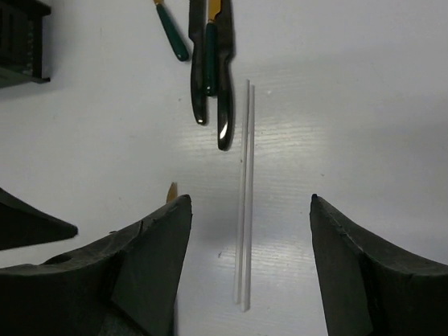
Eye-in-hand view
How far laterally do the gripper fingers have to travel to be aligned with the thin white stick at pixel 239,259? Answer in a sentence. Relative to the jaws, the side-to-side position of the thin white stick at pixel 239,259 is 17 mm to the left.
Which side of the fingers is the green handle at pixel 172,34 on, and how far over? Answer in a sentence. The sideways correction needed to align the end effector with the green handle at pixel 172,34 is 98 mm to the left.
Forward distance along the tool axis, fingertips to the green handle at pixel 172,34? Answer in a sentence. Only counting the approach direction, the green handle at pixel 172,34 is forward of the fingertip plane by 264 mm.
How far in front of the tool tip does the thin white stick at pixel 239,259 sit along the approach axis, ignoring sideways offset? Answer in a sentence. The approach-axis offset between the TCP and the thin white stick at pixel 239,259 is 53 mm.
